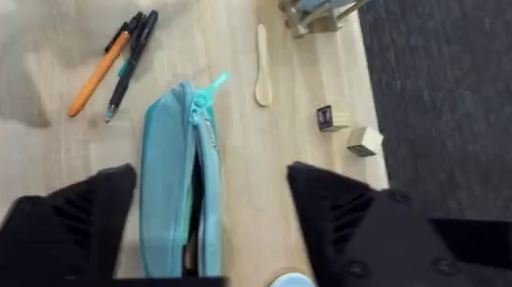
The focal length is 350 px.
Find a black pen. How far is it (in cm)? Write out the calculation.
Pixel: (141, 36)
Endpoints: (105, 120), (154, 9)
Size in the image = sqrt((154 - 105)**2 + (120 - 9)**2) = 121 px
True size ~ 14.4 cm
Depth = focal length * true size / size in the image = 350 * 14.4 / 121 = 41.7 cm
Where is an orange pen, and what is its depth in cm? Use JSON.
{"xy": [118, 43], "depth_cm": 39.6}
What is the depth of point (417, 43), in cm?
183.8
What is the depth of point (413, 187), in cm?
169.0
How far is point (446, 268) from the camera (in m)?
0.111
